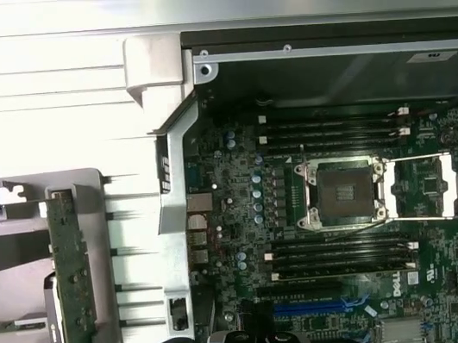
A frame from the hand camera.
[INFO] the square metal CPU socket aperture needed (millimetres): 59
[INFO] distance from camera to the motherboard @ 333,215 (millimetres): 353
